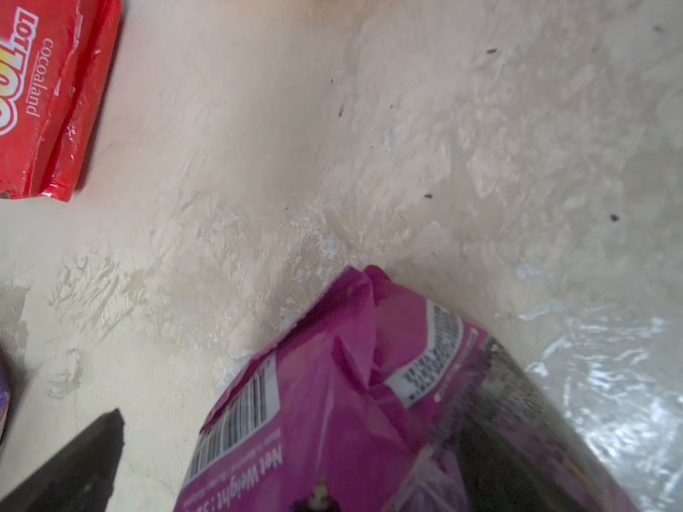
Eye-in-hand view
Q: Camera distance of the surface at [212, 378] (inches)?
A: 7.2 inches
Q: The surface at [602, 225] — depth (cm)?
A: 13.9 centimetres
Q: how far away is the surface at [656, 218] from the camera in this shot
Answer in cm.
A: 13.5 centimetres
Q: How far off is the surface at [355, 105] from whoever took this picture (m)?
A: 0.163 metres
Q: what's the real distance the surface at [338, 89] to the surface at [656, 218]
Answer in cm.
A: 12.9 centimetres
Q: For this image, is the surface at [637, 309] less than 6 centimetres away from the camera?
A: no
